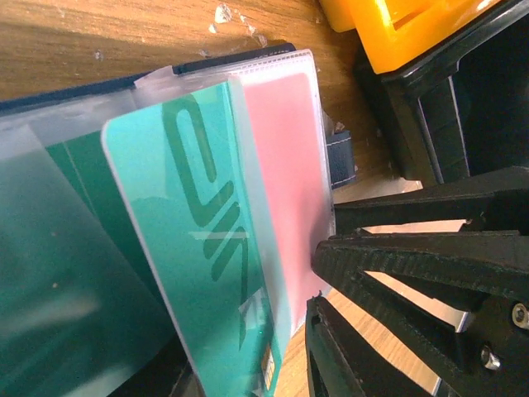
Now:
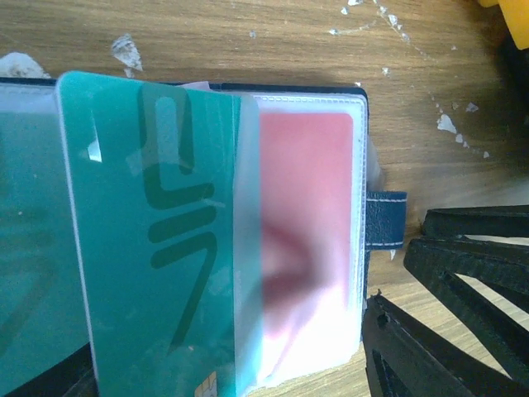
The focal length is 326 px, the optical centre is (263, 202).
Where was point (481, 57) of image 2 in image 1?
[340, 78]
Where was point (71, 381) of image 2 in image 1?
on the gripper
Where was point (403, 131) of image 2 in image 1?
hidden
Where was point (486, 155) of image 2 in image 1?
[356, 168]
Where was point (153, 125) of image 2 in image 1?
moved
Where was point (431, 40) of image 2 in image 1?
hidden
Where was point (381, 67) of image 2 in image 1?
hidden
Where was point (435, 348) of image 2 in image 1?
on the gripper
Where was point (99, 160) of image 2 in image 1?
moved
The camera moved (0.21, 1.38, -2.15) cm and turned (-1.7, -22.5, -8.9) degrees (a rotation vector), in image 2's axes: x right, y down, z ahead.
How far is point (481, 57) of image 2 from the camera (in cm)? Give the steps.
Match in image 1: (340, 78)
Lens distortion: small
Without the rotation = (340, 78) rotated by (1.7, 22.5, 8.9) degrees = (526, 66)
Shift in x = 526 - 481 = 45 px
Pixels from centre = 526 - 263 = 263 px
Depth = (focal length * move right - pixels from centre * move ahead) / shift = (326 * 0.21 - 263 * (-2.15)) / 45 = (68.46 - (-565.45)) / 45 = 633.91 / 45 = 14.1 cm
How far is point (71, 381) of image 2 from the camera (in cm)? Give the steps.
Match in image 1: it moves with the camera, so can't triangulate
Estimated depth: about 5.5 cm
